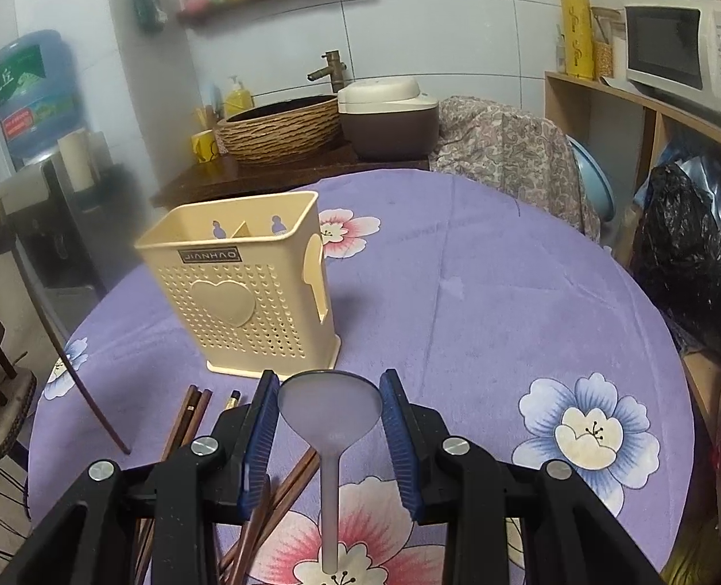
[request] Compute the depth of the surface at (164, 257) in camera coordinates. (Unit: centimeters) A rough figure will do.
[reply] About 24cm.
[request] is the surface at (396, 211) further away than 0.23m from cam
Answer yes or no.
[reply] yes
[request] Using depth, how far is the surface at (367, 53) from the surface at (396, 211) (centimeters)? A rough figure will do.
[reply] 81cm or so.
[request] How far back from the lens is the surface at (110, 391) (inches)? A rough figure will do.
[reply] I'd estimate 12in.
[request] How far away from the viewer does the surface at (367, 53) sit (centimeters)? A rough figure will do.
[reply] I'd say 99cm.
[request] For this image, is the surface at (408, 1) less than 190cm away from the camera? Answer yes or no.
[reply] yes
